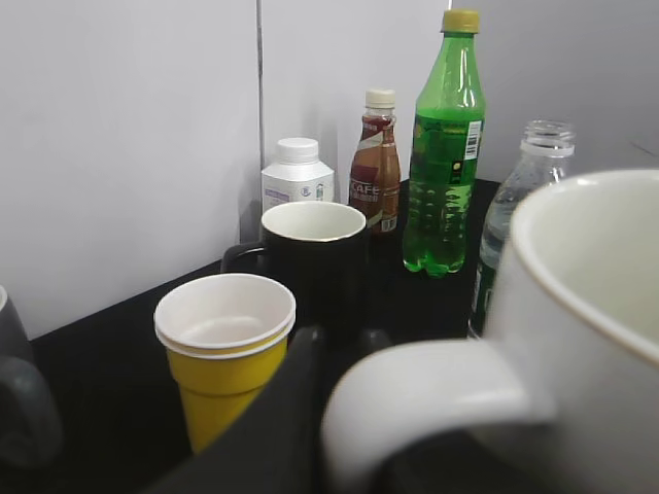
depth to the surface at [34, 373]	24.4 centimeters
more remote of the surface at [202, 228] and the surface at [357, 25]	the surface at [357, 25]
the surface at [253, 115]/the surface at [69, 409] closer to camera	the surface at [69, 409]
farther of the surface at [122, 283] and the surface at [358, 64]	the surface at [358, 64]
